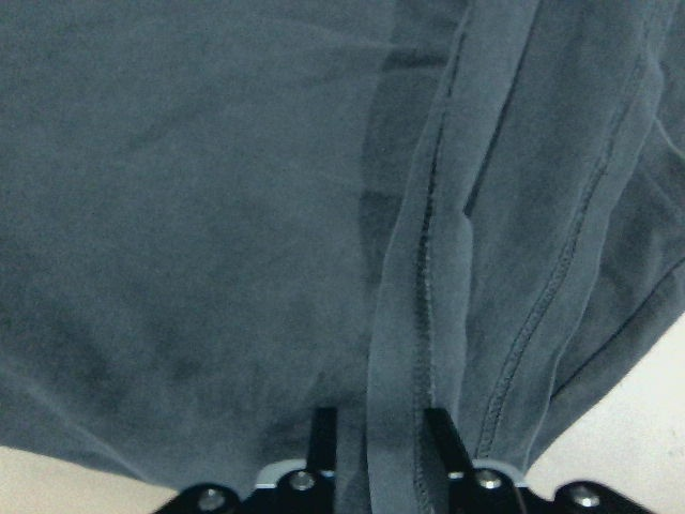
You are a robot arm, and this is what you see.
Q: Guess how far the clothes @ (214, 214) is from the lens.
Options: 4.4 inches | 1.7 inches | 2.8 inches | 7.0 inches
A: 7.0 inches
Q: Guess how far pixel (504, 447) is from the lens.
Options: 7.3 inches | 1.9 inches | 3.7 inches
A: 7.3 inches
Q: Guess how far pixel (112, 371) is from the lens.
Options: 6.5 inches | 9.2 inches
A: 6.5 inches
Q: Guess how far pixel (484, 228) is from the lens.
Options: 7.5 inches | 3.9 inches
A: 7.5 inches
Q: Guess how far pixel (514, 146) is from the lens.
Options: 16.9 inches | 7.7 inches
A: 7.7 inches
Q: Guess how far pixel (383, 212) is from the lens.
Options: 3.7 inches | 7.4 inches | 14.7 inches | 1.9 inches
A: 7.4 inches
